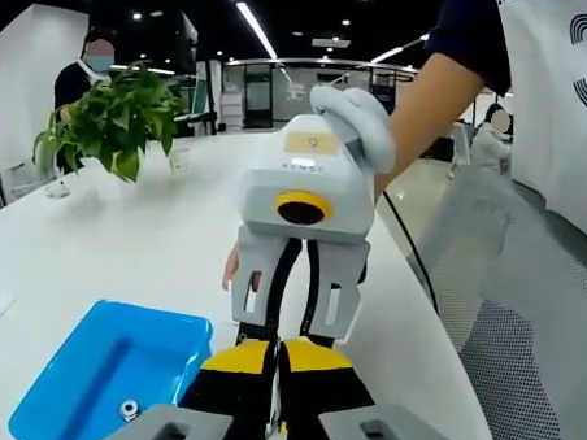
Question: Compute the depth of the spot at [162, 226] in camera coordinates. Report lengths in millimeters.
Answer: That's 468 mm.

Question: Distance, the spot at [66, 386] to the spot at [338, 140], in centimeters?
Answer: approx 27 cm

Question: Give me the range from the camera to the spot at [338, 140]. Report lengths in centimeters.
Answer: It's roughly 14 cm from the lens.

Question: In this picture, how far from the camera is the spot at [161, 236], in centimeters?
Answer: The spot at [161, 236] sits about 43 cm away.

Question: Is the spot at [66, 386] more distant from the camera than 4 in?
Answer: yes

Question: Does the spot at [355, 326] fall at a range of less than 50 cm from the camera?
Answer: yes

